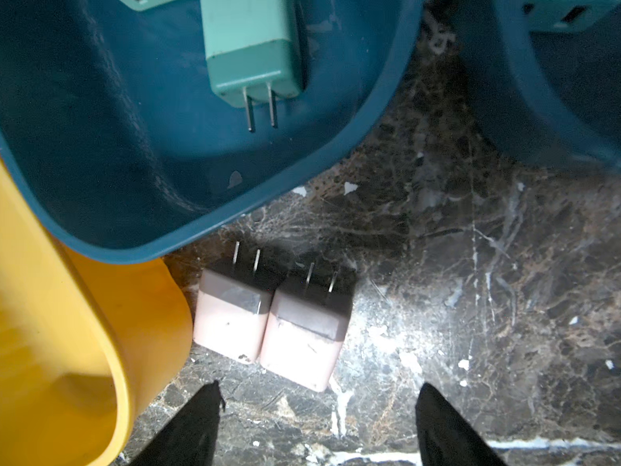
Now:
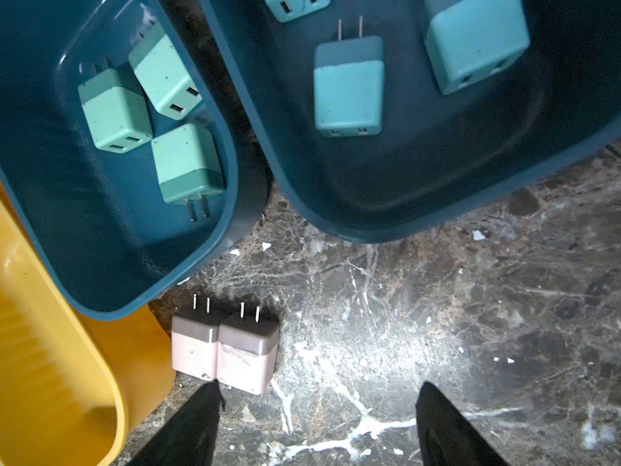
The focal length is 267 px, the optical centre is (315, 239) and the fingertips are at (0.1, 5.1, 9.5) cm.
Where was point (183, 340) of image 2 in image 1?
[216, 305]
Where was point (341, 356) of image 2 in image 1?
[434, 352]
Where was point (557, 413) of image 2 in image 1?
out of view
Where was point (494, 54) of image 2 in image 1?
out of view
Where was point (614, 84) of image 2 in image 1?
out of view
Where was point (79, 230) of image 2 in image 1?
[62, 123]
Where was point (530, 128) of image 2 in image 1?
out of view
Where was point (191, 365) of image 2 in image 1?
[224, 340]
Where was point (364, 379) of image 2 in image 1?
[459, 385]
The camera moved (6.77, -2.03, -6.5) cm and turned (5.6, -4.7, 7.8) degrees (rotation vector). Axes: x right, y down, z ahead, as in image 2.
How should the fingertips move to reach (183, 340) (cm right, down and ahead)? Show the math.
Match in image 1: (216, 305)
Lens distortion: small
Corrected for the turn = (216, 305) rotated by (-5.6, 4.7, -7.8) degrees = (249, 343)
Disparity in x = 249 - 183 = 66 px
Pixels from centre = 249 - 315 = -66 px
Depth = (focal length · move right - pixels from centre · move ahead) / disparity = (267 · 6.77 - (-66) · (-6.5)) / 66 = (1807.59 - 429) / 66 = 1378.59 / 66 = 20.9 cm
Right of the camera ≈ -10.3 cm
Down from the camera ≈ 7.4 cm
Offset = (right, down, depth) - fingertips = (-10.3, 7.4, 20.9) - (0.1, 5.1, 9.5) = (-10.4, 2.3, 11.4) cm
Between the fingers? no
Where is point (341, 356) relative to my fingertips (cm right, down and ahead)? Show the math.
Match in image 1: (434, 352)
Lens distortion: small
Corrected for the turn = (434, 352) rotated by (-5.6, 4.7, -7.8) degrees = (485, 369)
Disparity in x = 485 - 341 = 144 px
Pixels from centre = 485 - 315 = 170 px
Depth = (focal length · move right - pixels from centre · move ahead) / disparity = (267 · 6.77 - 170 · (-6.5)) / 144 = (1807.59 - (-1105)) / 144 = 2912.59 / 144 = 20.2 cm
Right of the camera ≈ 2.0 cm
Down from the camera ≈ 8.3 cm
Offset = (right, down, depth) - fingertips = (2.0, 8.3, 20.2) - (0.1, 5.1, 9.5) = (1.9, 3.2, 10.7) cm
Between the fingers? no
